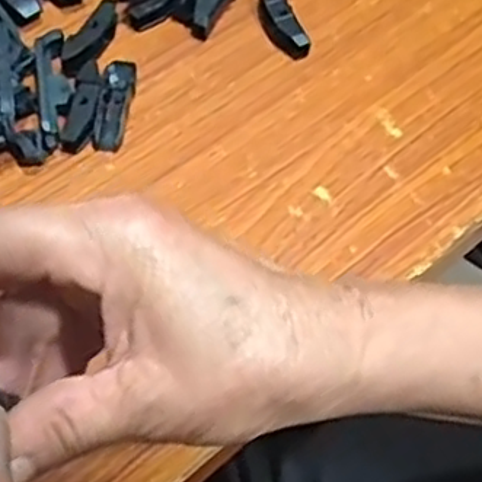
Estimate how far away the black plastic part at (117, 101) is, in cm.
45.8
